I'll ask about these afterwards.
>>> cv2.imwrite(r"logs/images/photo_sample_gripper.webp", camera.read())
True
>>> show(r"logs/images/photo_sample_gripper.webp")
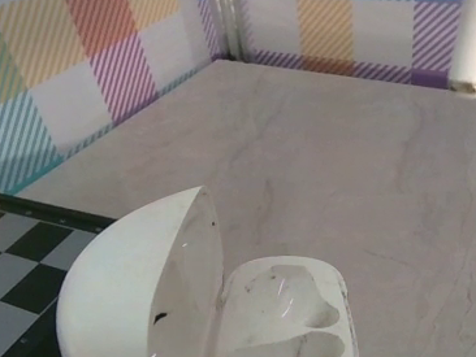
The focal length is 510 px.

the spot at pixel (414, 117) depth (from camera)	55.5 cm
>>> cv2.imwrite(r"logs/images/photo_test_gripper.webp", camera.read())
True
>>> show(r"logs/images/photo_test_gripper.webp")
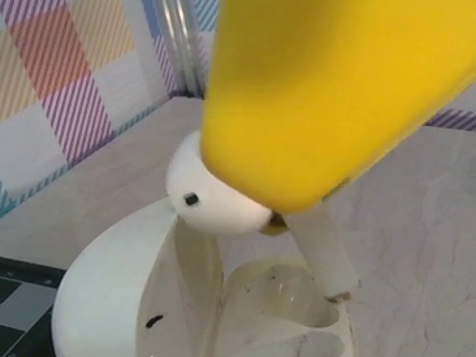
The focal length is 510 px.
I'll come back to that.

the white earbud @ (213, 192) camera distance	6.4 cm
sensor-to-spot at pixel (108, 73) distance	72.2 cm
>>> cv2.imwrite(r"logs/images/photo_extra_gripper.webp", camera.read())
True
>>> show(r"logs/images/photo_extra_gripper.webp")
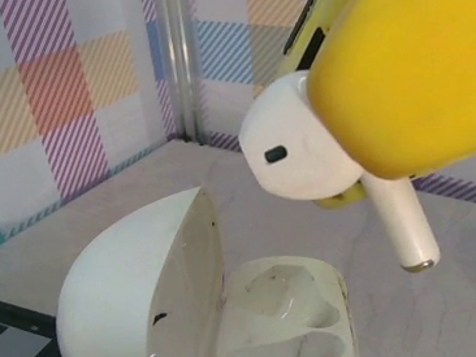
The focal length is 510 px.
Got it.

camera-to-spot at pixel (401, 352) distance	38.7 cm
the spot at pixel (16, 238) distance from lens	59.0 cm
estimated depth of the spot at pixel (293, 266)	8.4 cm
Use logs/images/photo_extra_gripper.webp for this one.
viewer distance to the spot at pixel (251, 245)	53.6 cm
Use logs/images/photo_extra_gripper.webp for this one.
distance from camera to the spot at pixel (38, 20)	61.4 cm
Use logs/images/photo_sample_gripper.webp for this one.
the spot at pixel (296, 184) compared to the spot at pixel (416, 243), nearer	the spot at pixel (416, 243)
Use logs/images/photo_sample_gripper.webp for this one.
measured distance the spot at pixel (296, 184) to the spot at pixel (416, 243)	13.4 cm
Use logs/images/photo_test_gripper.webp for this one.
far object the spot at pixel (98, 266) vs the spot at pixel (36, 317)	the spot at pixel (36, 317)
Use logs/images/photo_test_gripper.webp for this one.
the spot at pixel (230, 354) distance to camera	6.4 cm
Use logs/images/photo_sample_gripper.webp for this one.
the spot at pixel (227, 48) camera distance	84.0 cm
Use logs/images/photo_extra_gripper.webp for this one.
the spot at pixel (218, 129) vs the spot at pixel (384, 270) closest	the spot at pixel (384, 270)
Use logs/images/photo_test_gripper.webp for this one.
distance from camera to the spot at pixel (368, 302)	37.7 cm
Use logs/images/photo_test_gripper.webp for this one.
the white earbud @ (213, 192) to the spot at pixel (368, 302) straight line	34.2 cm
